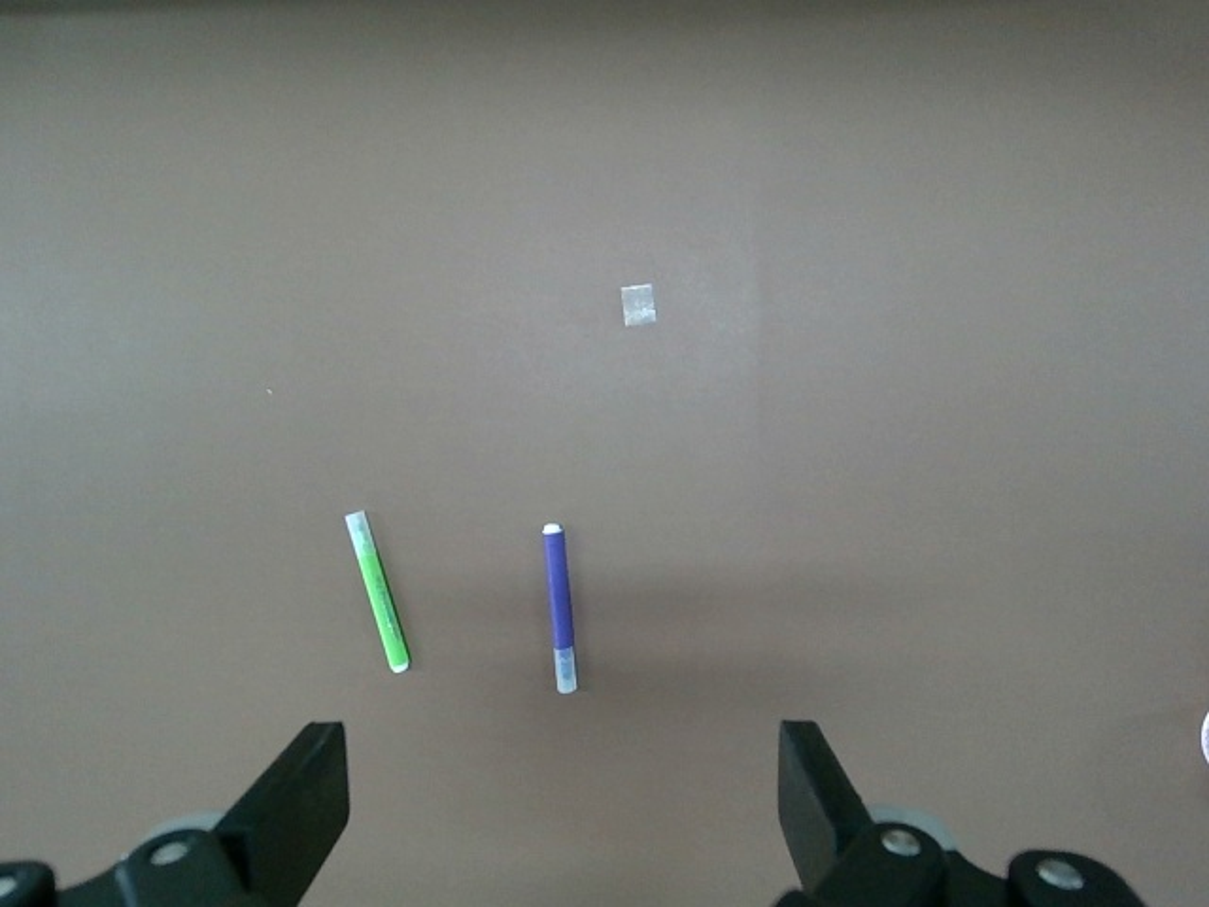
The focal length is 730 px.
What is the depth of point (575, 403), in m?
0.562
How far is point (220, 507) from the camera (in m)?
0.588
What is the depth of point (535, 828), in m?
0.584
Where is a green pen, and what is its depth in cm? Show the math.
Position in the image: (378, 594)
Edges: (355, 512), (402, 671)
Size in pixels = √((402 − 355)² + (671 − 512)²) = 166 px
Actual size ≈ 13.2 cm
Distance = focal length × actual size ÷ size in pixels = 730 × 13.2 ÷ 166 = 58.0 cm
